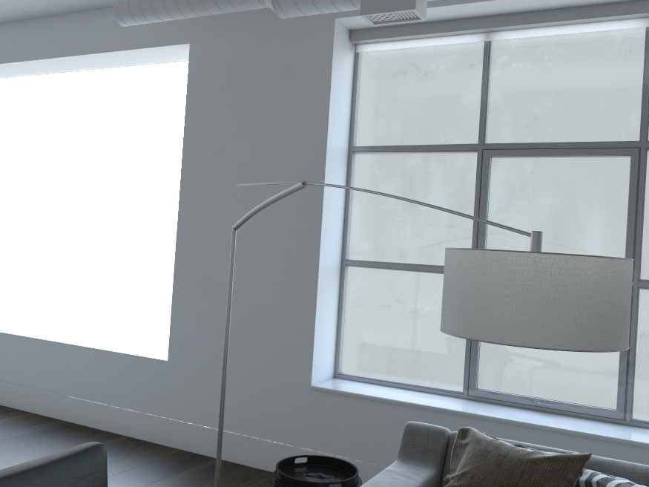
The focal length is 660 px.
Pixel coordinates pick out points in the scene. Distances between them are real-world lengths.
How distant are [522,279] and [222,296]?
3.32m

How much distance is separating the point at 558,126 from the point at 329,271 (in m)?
16.2

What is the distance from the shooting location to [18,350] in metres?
5.41

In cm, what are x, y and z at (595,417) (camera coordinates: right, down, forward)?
(153, 98, 370)

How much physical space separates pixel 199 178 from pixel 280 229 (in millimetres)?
762

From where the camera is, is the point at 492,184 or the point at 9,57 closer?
the point at 9,57

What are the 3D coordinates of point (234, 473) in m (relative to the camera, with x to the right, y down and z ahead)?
(-0.57, 1.46, 4.19)

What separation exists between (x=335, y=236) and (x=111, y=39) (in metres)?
2.41

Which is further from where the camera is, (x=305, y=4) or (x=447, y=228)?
(x=447, y=228)

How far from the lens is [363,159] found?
16.7m

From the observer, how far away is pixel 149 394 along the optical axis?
4.76 m

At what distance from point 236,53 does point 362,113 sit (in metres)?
12.7

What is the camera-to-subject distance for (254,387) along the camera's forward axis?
4358 mm

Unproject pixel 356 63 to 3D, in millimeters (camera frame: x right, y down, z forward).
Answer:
(217, -1227, 4478)

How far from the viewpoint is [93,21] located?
17.0ft

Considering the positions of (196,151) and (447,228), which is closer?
(196,151)

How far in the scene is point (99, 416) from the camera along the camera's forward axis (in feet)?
16.3

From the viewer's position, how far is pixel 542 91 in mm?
18438

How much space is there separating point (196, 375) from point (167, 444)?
55 cm

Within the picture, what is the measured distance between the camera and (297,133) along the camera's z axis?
429 cm

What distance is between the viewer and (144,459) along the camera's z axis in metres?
4.35

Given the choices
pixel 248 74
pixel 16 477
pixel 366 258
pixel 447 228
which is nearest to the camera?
pixel 16 477

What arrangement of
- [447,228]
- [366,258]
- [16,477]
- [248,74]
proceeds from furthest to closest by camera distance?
[447,228], [366,258], [248,74], [16,477]
